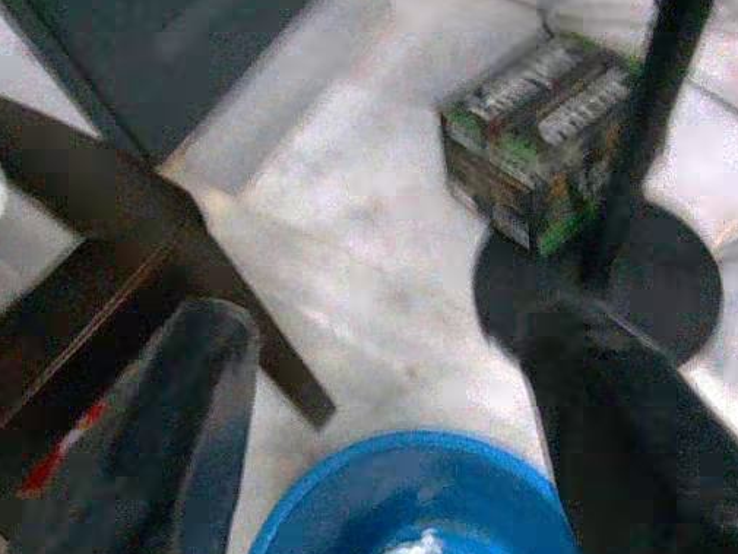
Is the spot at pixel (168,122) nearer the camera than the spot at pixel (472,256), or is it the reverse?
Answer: That's the spot at pixel (472,256).
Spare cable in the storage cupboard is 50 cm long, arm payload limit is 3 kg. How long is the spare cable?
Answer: 50 cm
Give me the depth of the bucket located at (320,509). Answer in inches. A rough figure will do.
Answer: It's about 19 inches away.
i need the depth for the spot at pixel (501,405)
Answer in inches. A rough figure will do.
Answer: About 28 inches.
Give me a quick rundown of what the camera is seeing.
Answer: The camera looks down at a floor with a round blue container at the bottom and something white inside it. A printed box with green on it sits by a black pole on a round base at the right. Dark brown furniture parts are on the left, and the image is blurry.
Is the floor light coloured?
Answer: Yes, the floor is a whitish colour.
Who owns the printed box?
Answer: I can't tell from the photo who owns it.
